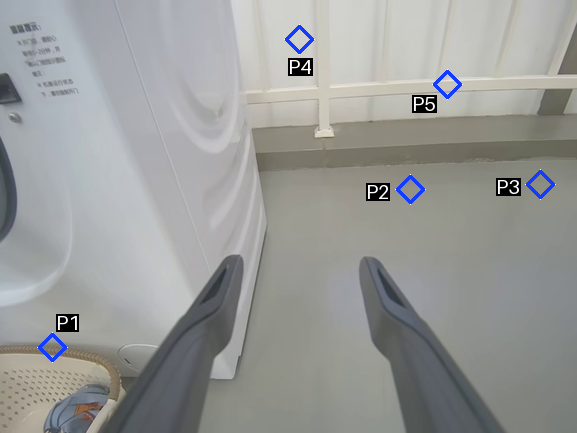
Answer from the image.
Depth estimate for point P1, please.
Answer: Estimated at 40.4 cm.
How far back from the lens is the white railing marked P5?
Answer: Somewhere near 94.7 cm.
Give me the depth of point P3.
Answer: Roughly 82.8 cm from the viewpoint.
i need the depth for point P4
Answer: About 93.8 cm from the camera.
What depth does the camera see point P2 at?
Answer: Close to 87.7 cm.
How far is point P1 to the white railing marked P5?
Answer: roughly 117.3 cm
